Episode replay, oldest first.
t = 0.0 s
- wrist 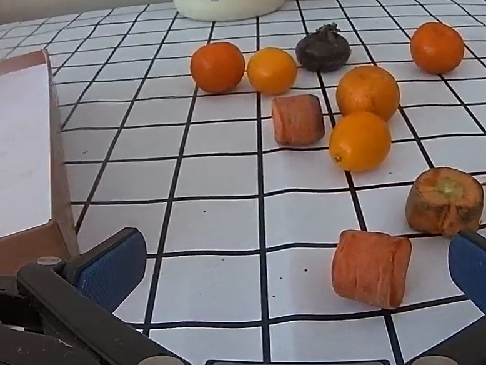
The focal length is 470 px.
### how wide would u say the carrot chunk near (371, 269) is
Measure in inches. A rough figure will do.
1 inch

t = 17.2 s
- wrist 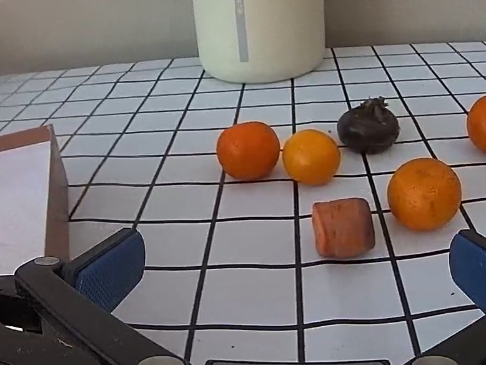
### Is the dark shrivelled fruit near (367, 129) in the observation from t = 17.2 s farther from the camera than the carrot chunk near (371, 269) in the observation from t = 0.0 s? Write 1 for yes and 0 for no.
1

